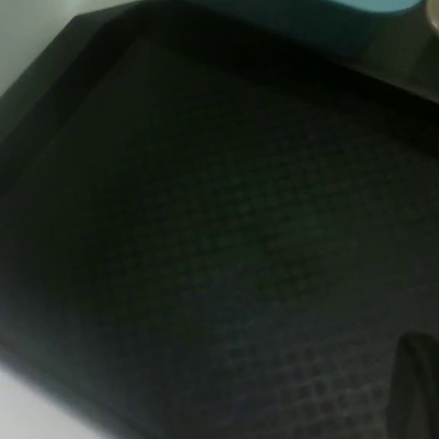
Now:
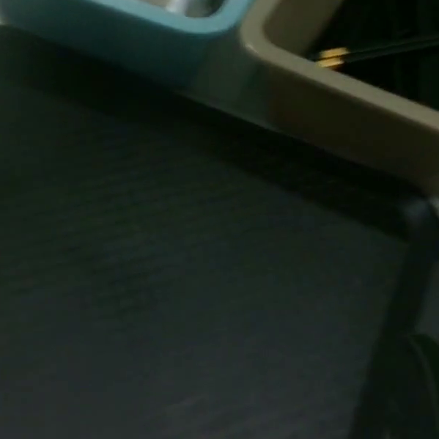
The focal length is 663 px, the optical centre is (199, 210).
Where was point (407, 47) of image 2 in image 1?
out of view
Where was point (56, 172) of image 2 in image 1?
[229, 151]
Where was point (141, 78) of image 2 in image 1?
[312, 52]
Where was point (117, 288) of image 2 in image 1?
[289, 270]
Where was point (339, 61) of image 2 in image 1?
out of view
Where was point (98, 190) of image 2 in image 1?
[269, 170]
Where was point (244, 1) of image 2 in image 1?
out of view
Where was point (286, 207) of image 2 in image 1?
out of view
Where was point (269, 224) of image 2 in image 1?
out of view
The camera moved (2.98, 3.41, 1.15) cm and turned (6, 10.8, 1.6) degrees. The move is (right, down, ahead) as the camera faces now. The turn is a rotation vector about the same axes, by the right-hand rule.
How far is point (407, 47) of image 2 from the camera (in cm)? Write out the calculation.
Same point in image 1: out of view, so can't triangulate
Estimated depth: about 51.8 cm
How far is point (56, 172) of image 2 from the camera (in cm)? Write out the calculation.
Same point in image 1: (229, 151)
Lens distortion: small
Without the rotation = (229, 151) rotated by (-6, -10.8, -1.6) degrees = (103, 221)
Shift in y = 221 - 172 = 49 px
Pixels from centre = 221 - 210 = 11 px
Depth = (focal length * move down - pixels from centre * move ahead) / shift = (663 * 3.41 - 11 * 1.15) / 49 = (2260.83 - 12.65) / 49 = 2248.18 / 49 = 45.9 cm
